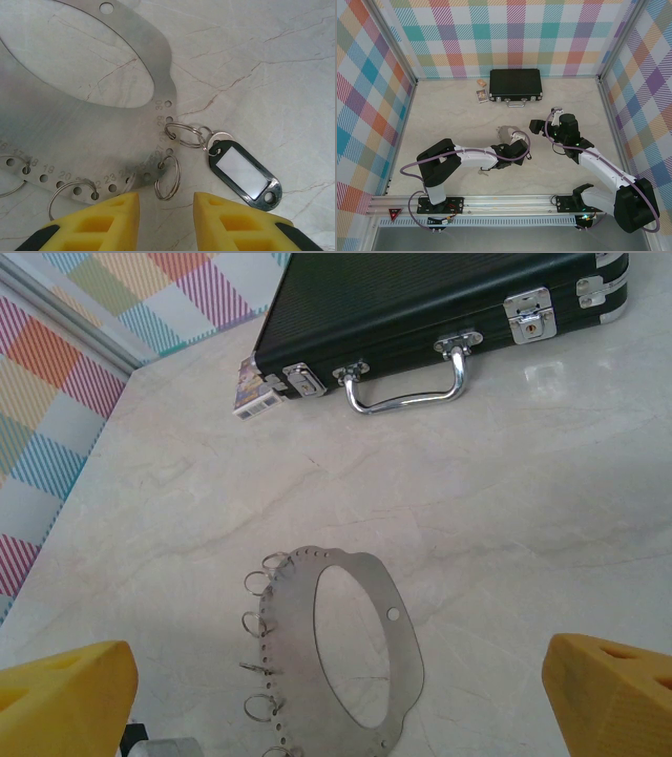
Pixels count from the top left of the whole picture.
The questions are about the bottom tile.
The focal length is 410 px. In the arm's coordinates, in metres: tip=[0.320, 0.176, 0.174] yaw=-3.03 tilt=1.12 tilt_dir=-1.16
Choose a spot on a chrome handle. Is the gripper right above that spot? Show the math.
Chrome handle: pixel (407, 384)
Going straight down, the gripper lands at: (505, 724)
Gap right in the picture ≈ -0.019 m
Gap up in the picture ≈ 0.258 m
Picture right, in the arm's axes = (cos(yaw), sin(yaw)) = (cos(-3.03), sin(-3.03)) = (-0.994, -0.111)
Picture up, in the arm's axes = (-sin(yaw), cos(yaw)) = (0.111, -0.994)
Move = gap right × picture right + gap up × picture up = -0.019 × (-0.994, -0.111) + 0.258 × (0.111, -0.994) = (0.048, -0.254) m
Target = tip + move = (0.320, 0.176) + (0.048, -0.254) = (0.368, -0.078) m
Distance to move = √(0.048² + (-0.254)²) = 0.258 m
Lined up (within 0.02 m)? 0.258 ≥ 0.02, so no
